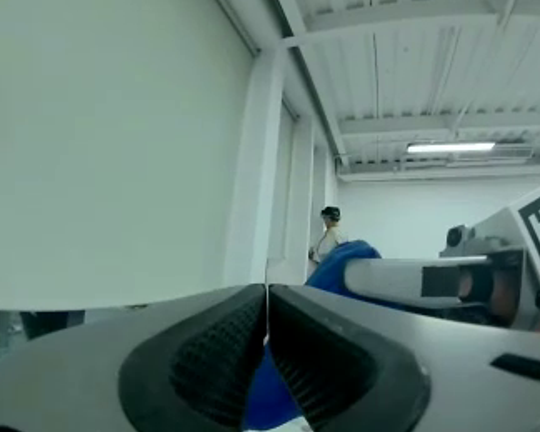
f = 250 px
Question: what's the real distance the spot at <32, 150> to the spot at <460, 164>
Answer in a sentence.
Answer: Measured point to point, the spot at <32, 150> and the spot at <460, 164> are 4719mm apart.

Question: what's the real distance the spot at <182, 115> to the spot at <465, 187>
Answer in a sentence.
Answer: Measured point to point, the spot at <182, 115> and the spot at <465, 187> are 4464mm apart.

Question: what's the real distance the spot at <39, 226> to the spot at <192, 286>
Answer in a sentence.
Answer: Measured point to point, the spot at <39, 226> and the spot at <192, 286> are 725mm apart.

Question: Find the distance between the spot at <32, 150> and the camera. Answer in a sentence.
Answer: The distance from the camera to the spot at <32, 150> comes out to 476mm.

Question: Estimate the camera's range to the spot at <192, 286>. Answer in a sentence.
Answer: Seen from the camera, the spot at <192, 286> lies at a depth of 1145mm.

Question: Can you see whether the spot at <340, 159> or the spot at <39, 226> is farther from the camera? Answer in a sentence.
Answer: From the camera's viewpoint, the farther of the spot at <340, 159> and the spot at <39, 226> is the spot at <340, 159>.

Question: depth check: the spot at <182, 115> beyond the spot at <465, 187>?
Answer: no

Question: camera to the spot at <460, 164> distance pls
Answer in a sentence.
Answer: From the viewpoint of this photo, the spot at <460, 164> is 3420mm away.

